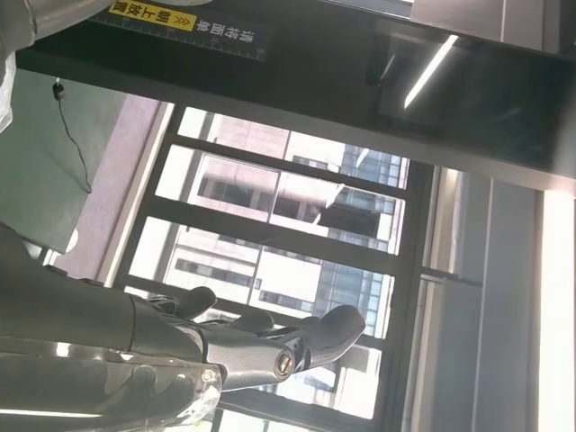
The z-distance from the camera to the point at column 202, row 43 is 15.7 inches.
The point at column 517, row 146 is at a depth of 15.3 inches.
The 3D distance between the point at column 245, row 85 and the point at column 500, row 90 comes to 10.0 inches.
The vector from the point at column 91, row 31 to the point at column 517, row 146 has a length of 17.5 inches.
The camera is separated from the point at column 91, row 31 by 15.4 inches.
